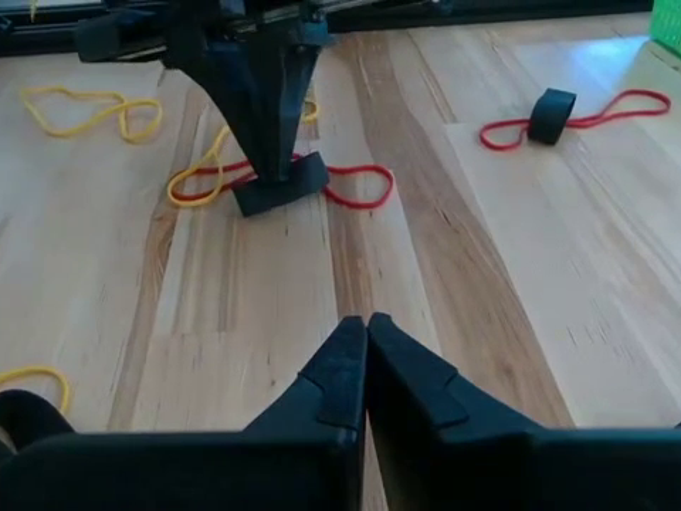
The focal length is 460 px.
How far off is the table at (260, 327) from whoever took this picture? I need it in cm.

21.5cm.

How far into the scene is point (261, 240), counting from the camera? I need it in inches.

10.0in.

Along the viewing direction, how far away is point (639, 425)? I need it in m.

0.182m.

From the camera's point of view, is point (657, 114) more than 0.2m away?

Yes.

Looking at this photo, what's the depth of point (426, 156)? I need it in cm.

30.3cm.

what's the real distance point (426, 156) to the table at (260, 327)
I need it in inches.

6.3in.

